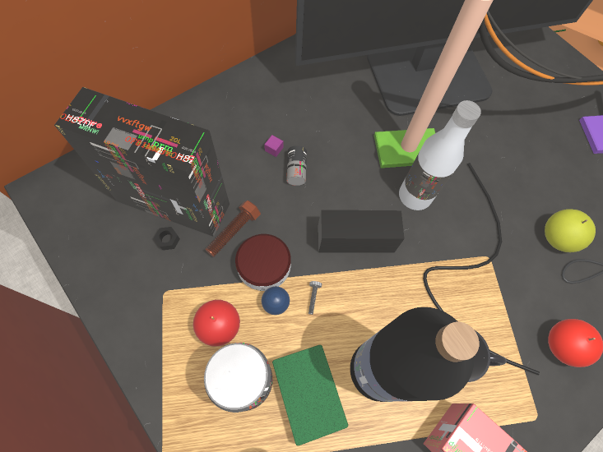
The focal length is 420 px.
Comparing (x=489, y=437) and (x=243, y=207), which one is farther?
(x=243, y=207)

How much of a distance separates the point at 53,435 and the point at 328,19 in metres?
0.840

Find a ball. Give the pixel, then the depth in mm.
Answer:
(275, 300), 611 mm

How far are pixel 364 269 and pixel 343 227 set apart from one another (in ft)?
0.294

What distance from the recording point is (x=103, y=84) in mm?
679

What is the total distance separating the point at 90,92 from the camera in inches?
21.15

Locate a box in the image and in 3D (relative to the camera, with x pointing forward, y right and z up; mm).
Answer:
(480, 446), at (513, 221, -274)

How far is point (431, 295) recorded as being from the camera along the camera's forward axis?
65.9 cm

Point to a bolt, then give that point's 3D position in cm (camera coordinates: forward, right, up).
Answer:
[313,295], at (64.5, 1.9, -10.7)

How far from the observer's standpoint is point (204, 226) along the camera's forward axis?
66.0 centimetres

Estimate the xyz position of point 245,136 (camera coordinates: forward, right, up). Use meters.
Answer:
(0.769, -0.101, 0.162)

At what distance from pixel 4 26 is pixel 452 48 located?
558mm

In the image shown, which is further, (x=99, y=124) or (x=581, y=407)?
(x=581, y=407)

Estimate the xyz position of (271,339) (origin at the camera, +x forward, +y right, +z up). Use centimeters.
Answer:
(63.0, -4.4, -17.0)

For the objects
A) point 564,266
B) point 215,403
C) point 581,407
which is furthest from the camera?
point 564,266

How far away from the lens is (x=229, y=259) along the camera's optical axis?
67.7 centimetres

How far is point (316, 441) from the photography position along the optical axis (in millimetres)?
578

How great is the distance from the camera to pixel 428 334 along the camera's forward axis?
1.189 ft

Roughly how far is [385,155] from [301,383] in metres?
0.410

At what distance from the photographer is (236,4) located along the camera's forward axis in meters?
0.721

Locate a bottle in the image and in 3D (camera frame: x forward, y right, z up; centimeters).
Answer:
(415, 358), at (36.9, 10.1, -11.8)
